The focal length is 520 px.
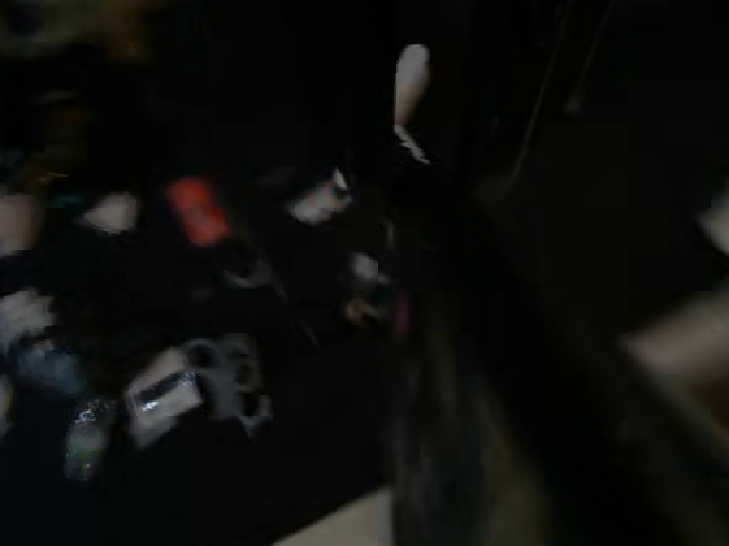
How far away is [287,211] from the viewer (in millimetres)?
666

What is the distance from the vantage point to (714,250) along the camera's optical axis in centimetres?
63.3

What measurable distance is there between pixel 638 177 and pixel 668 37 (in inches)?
6.56

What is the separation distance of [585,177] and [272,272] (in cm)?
41.3

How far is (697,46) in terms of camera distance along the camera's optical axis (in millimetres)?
602

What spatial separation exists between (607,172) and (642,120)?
0.07 metres

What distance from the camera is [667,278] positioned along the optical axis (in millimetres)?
642

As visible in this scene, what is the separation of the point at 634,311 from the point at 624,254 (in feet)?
0.25

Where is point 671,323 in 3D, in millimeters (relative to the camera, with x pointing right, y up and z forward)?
(394, -64, 649)

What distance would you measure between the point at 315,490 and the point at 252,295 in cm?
29.0

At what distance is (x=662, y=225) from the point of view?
634mm

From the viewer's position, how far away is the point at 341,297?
672 millimetres

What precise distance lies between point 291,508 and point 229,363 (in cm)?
23.1

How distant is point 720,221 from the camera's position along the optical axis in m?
0.61

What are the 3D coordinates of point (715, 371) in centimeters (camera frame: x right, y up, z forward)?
(44.5, -12.4, 63.7)

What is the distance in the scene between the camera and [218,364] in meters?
0.70

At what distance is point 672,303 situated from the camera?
64.5 centimetres

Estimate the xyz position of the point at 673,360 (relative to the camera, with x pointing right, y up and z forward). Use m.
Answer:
(0.401, -0.114, 0.654)
